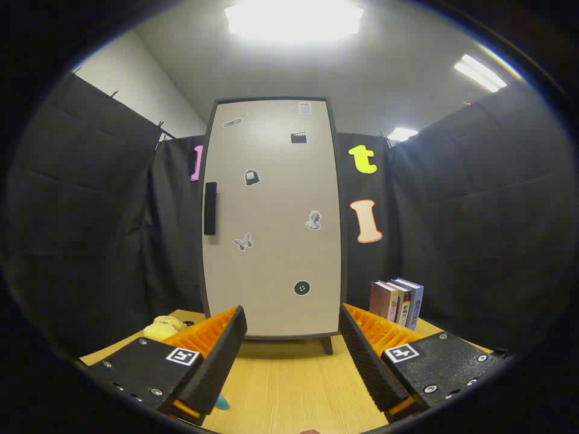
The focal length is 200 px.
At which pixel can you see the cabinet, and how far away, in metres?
(272,217), 0.475 metres

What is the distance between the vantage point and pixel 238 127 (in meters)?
0.512

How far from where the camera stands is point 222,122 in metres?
0.514

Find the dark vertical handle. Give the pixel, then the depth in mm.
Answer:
(210, 208), 454 mm

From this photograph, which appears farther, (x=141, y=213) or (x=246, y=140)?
(x=141, y=213)

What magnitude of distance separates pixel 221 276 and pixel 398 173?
4.053ft

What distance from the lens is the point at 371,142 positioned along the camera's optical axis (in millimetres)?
1277

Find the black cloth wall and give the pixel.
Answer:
[476,211]

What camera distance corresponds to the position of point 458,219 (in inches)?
26.84

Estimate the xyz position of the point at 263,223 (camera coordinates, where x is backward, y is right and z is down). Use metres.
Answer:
(-0.472, -0.062, 0.017)

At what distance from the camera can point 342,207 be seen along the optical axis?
47.9cm

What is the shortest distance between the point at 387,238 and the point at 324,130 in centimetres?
98.5

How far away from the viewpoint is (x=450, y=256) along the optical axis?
27.63 inches

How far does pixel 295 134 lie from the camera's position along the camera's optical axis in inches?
20.12

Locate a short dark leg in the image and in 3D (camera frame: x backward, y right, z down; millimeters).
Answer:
(327, 345), at (-522, 127, 492)

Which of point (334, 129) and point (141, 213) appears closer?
point (334, 129)

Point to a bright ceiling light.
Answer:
(294,18)

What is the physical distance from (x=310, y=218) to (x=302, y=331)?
336 millimetres

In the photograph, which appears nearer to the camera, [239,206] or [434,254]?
[239,206]

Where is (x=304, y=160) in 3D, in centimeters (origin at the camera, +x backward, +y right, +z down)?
(-49.9, 3.8, -17.0)

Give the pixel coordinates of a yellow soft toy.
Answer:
[163,327]

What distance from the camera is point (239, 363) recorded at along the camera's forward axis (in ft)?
1.381

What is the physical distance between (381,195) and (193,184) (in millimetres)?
1299
